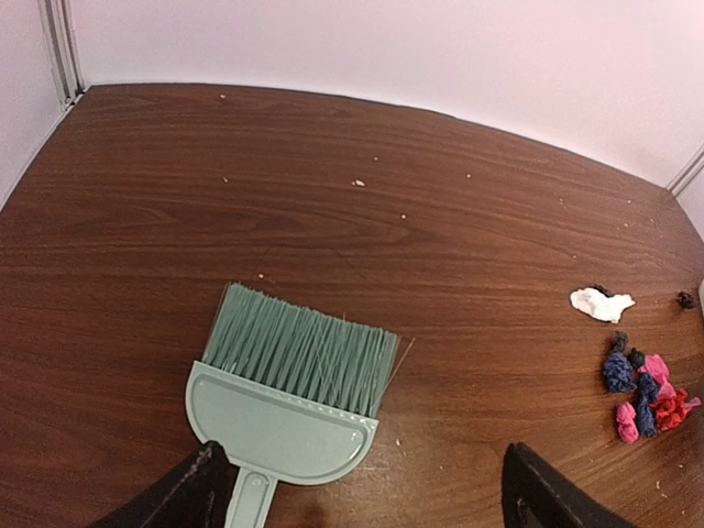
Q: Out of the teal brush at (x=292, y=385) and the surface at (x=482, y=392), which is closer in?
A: The teal brush at (x=292, y=385)
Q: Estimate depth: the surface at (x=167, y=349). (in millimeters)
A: 220 millimeters
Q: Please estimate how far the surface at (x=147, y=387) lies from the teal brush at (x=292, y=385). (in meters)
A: 0.095 meters
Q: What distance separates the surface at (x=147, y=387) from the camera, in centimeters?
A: 20.2 centimeters
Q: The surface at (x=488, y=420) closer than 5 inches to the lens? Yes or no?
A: No
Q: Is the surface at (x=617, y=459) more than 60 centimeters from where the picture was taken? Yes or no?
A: No
